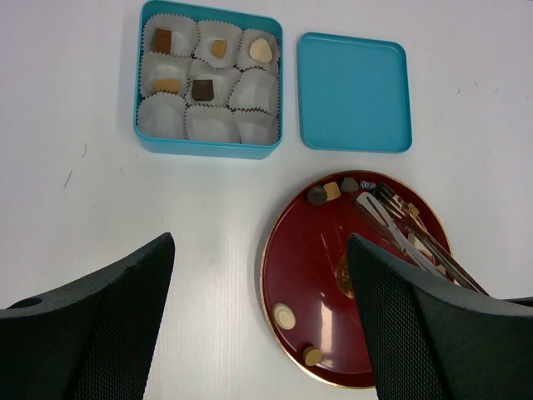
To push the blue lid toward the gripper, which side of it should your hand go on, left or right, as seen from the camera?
right
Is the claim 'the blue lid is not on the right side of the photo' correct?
no
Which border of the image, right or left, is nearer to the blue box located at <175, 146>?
left
